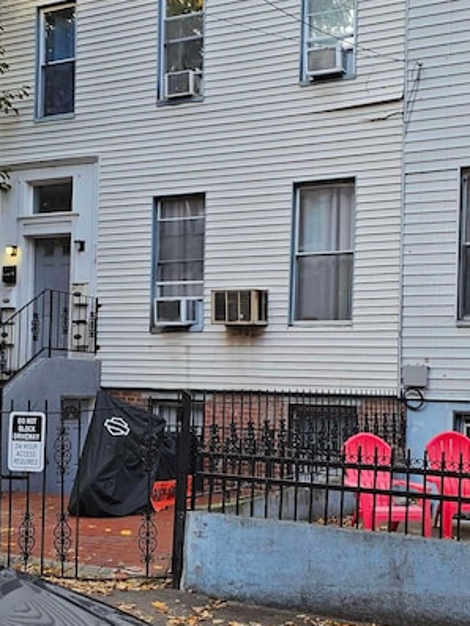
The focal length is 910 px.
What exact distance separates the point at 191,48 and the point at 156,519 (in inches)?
286

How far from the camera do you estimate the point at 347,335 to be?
40.3 ft

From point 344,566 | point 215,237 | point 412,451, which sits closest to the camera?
point 344,566

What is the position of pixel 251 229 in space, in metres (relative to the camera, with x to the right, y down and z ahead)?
(0.24, -1.20, 13.26)

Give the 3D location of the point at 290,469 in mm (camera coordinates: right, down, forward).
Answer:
(515, 1434, 8310)

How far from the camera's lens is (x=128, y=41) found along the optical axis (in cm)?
1464

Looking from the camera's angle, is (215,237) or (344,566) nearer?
(344,566)

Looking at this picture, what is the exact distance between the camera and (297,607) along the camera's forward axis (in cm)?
682

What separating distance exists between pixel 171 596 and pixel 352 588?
5.05 feet

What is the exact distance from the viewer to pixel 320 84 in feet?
41.9

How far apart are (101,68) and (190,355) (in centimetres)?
497

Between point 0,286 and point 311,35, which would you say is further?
point 0,286

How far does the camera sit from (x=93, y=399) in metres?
14.1

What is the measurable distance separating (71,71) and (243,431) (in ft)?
23.5

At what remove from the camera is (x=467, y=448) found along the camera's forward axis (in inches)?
375

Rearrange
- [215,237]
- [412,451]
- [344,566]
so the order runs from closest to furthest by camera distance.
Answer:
1. [344,566]
2. [412,451]
3. [215,237]

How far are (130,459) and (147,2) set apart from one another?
7.32 m

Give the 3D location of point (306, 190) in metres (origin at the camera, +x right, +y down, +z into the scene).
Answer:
(1.02, -1.74, 13.00)

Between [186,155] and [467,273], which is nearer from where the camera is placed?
[467,273]

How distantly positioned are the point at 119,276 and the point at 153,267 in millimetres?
646

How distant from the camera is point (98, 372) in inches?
566

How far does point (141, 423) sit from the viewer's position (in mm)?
11671

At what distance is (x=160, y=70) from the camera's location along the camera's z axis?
14.4 m
